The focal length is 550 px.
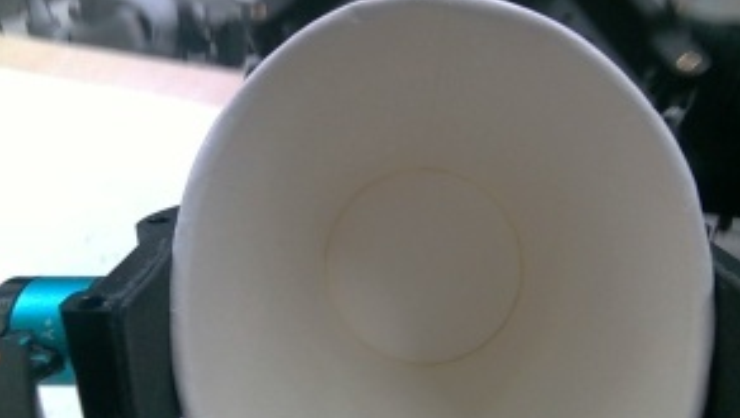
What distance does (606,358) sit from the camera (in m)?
0.085

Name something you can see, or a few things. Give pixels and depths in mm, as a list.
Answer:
- cup (437, 277): 103 mm

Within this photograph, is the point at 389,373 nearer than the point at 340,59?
No

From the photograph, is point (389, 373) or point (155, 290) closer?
point (155, 290)

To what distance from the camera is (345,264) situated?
0.101m

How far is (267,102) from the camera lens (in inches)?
3.08

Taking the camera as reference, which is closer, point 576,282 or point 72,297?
point 72,297

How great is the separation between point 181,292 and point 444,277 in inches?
1.93

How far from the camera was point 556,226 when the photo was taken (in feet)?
0.298

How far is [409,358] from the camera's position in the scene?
0.108 metres

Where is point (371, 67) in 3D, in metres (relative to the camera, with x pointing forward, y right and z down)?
(0.082, 0.000, -0.021)

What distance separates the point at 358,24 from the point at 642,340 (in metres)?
0.062

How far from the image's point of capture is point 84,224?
32.8cm

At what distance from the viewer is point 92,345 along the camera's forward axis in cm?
6.4

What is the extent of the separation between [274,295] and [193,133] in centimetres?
37.0

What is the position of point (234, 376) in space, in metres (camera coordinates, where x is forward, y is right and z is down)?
(0.080, -0.020, 0.025)

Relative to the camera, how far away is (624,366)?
82mm

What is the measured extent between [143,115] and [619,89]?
42.8cm
